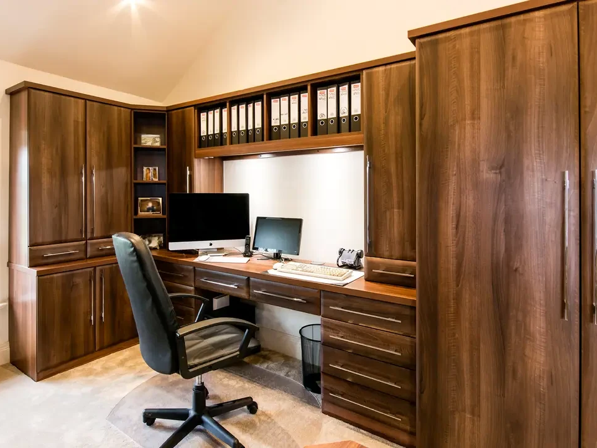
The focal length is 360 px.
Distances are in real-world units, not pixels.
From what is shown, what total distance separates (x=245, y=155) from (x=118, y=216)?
122cm

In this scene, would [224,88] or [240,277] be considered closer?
[240,277]

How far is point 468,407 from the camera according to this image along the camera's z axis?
5.31 ft

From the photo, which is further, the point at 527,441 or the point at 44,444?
the point at 44,444

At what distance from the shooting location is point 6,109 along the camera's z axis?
103 inches

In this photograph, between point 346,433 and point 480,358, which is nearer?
point 480,358

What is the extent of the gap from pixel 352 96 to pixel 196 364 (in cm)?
179

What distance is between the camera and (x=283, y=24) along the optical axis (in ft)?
9.46

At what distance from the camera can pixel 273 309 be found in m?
3.02

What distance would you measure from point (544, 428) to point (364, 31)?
2455 millimetres

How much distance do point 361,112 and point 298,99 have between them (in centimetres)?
52

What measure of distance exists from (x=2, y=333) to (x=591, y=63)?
12.7ft

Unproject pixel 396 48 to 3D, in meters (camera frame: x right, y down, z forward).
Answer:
(0.65, -1.16, 2.41)

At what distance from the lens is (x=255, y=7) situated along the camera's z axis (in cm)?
301

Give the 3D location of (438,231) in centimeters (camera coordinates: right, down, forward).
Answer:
(64, 4, 167)

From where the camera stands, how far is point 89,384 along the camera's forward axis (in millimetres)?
2395

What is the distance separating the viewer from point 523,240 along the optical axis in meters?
1.50

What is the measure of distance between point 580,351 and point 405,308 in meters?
0.68

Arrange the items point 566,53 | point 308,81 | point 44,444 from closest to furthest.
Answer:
1. point 566,53
2. point 44,444
3. point 308,81

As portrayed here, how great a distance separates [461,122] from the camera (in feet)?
5.26

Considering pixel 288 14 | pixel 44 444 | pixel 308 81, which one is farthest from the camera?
pixel 288 14

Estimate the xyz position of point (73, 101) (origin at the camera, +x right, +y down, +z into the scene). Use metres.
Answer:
(-1.74, -0.95, 2.68)

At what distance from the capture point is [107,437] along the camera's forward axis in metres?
1.87
